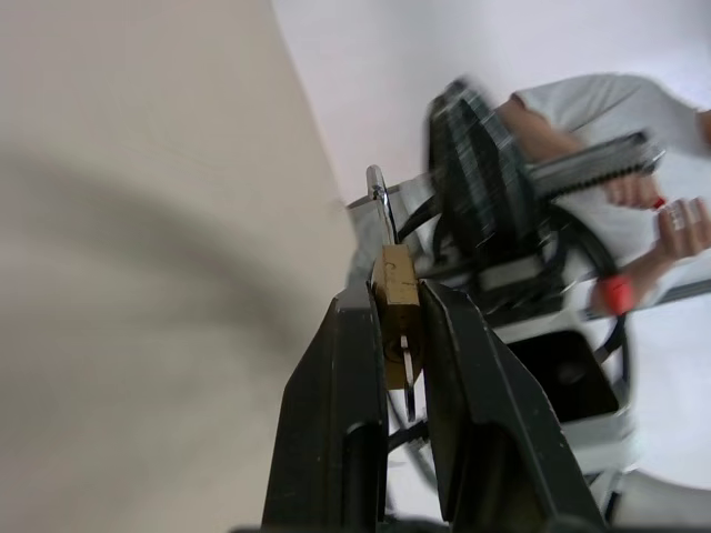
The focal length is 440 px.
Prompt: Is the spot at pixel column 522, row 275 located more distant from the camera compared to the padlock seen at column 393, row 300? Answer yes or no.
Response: Yes.

